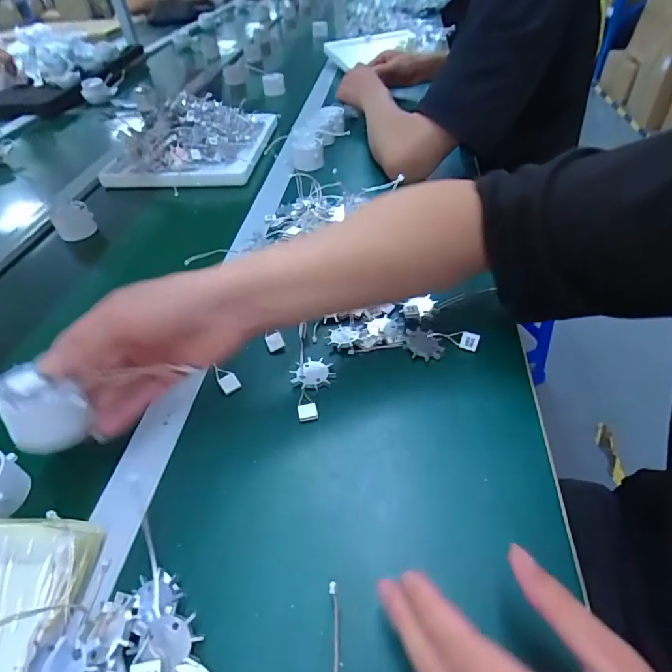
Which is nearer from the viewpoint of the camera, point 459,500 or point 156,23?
point 459,500

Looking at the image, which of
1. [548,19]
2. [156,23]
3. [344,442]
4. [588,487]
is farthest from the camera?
[156,23]

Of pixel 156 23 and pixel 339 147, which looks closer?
pixel 339 147

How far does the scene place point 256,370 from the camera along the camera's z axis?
402mm

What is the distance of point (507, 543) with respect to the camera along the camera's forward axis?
280mm

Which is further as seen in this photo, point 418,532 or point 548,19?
point 548,19

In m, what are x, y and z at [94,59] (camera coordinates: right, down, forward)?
(-0.646, -0.739, 1.138)

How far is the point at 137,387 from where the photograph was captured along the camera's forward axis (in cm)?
32.8

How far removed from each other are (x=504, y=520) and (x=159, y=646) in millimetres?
228

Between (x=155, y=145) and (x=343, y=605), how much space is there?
0.71m

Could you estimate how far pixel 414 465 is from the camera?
1.087 feet

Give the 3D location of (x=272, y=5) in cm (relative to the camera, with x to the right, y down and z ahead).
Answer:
(-34.7, -180.2, 232.1)

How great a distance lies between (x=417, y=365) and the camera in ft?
1.30

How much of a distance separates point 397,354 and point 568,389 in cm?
104.8

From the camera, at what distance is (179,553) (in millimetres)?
283

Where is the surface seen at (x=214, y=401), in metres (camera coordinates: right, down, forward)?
(-0.106, 0.057, 0.371)

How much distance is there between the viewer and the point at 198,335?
304 millimetres

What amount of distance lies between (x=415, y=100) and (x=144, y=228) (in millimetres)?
657

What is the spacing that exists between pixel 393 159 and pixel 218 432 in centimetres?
46.8

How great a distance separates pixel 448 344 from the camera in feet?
1.33

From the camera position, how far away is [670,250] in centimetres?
24.7

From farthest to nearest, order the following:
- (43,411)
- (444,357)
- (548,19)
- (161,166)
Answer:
1. (161,166)
2. (548,19)
3. (444,357)
4. (43,411)

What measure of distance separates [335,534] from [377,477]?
5.2cm
